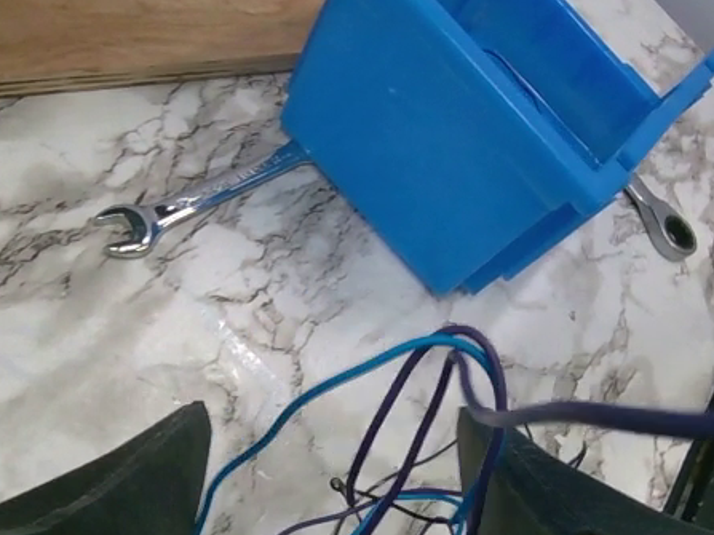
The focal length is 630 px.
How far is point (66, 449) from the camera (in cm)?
23.0
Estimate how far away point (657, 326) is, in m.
0.408
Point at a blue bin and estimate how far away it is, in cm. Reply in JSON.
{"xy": [464, 107], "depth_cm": 24.9}
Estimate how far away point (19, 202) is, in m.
0.259
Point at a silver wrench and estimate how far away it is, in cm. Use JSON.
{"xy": [147, 222], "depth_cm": 27.5}
